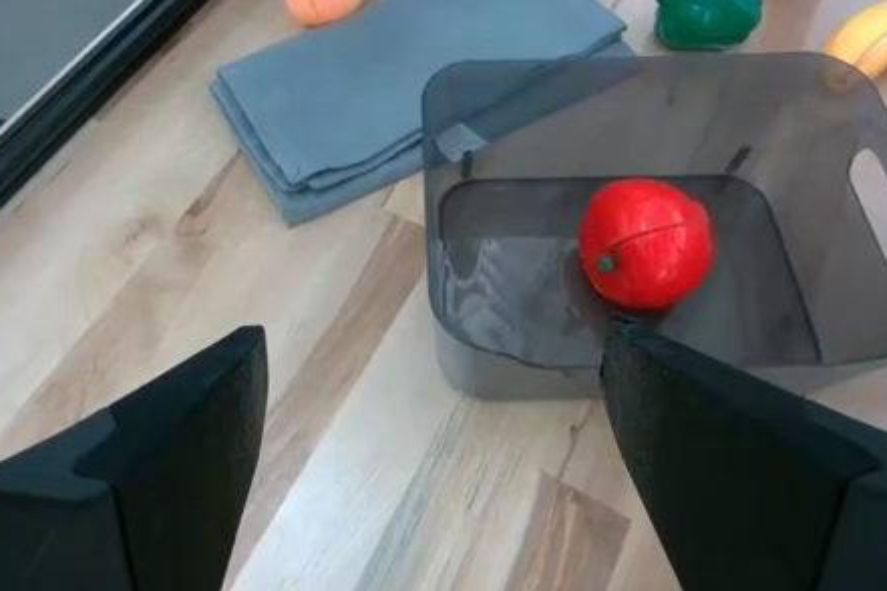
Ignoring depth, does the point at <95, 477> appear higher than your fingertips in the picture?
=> no
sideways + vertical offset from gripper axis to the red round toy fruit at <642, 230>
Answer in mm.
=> right: 108mm / down: 38mm
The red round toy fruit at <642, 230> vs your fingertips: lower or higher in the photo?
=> higher
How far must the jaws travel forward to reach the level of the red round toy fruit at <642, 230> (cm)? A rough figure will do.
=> 17cm
